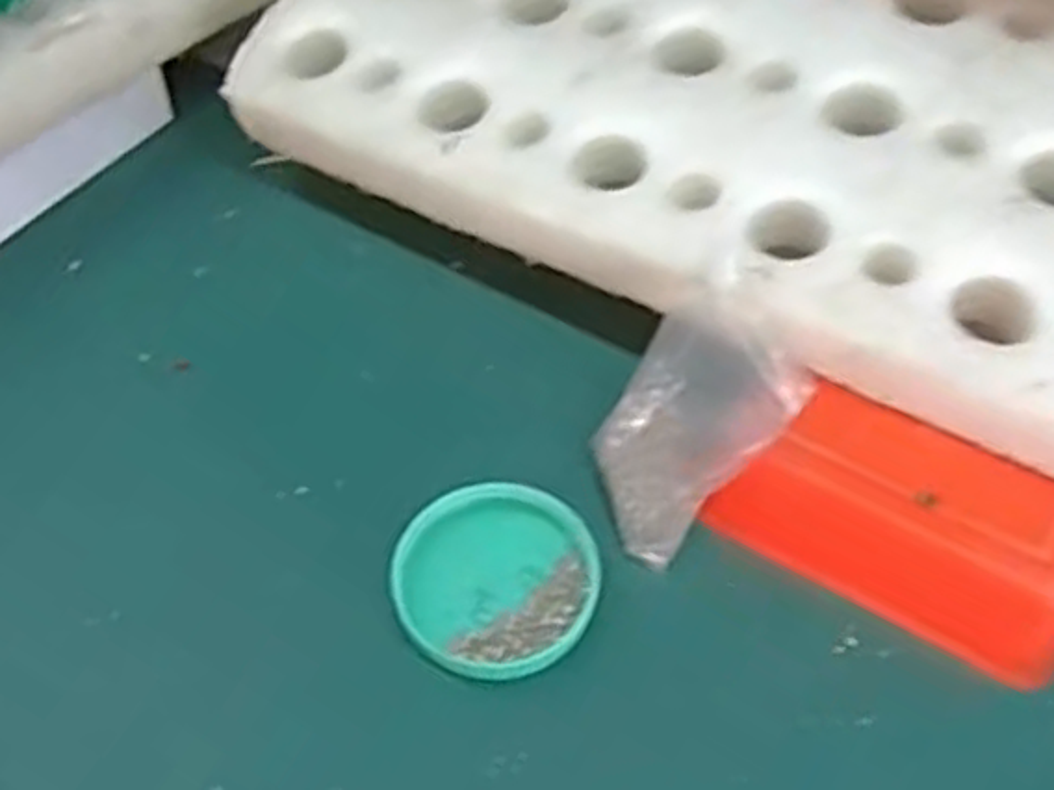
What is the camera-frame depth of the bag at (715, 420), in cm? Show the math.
Edges: (790, 352), (625, 551)
Physical size across the line of sight ~ 8.5 cm
Size in pixels = sqrt((790 - 625)**2 + (551 - 352)**2) = 259 px
Focal length ~ 1130 px
Depth = focal length * physical size / size in pixels = 1130 * 8.5 / 259 = 37.1 cm
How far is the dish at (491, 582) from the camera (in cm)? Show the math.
Edges: (389, 580), (602, 580)
Physical size across the line of sight ~ 7.1 cm
Size in pixels = 602 - 389 = 213 px
Depth = focal length * physical size / size in pixels = 1130 * 7.1 / 213 = 37.7 cm
